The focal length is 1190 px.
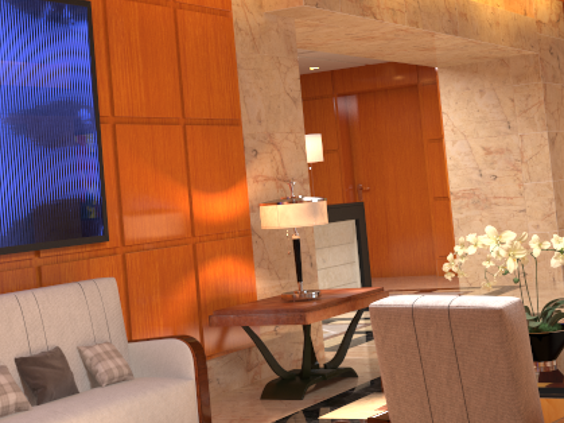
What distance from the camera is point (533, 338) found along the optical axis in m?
5.17

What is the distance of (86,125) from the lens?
7.00 m

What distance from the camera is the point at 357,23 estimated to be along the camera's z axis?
10.3 metres

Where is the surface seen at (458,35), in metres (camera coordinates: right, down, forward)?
(1.78, -1.77, 11.99)

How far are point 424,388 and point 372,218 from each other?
44.8ft

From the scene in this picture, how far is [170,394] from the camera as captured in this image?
638 cm

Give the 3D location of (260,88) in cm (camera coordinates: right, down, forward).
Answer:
(-16, -94, 907)

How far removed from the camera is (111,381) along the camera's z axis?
20.8 ft

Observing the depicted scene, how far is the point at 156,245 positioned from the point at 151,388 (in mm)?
1550

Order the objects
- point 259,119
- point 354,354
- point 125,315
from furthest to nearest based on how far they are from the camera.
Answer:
1. point 354,354
2. point 259,119
3. point 125,315

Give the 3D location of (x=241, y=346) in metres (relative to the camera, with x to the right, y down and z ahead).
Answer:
(-0.29, 0.95, 8.53)

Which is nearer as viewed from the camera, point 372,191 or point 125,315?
point 125,315

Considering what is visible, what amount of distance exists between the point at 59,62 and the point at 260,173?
98.5 inches

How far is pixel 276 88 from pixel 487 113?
6047 mm

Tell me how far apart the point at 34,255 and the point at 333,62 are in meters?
9.13

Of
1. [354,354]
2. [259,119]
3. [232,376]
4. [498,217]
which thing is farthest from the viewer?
[498,217]

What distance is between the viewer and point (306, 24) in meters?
10.1

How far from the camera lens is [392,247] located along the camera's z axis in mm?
17312

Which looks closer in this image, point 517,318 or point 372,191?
point 517,318

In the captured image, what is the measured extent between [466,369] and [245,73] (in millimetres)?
5489

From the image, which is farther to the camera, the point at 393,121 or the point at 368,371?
the point at 393,121

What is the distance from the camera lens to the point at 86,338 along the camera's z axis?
21.2ft

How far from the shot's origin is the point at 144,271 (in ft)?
24.7
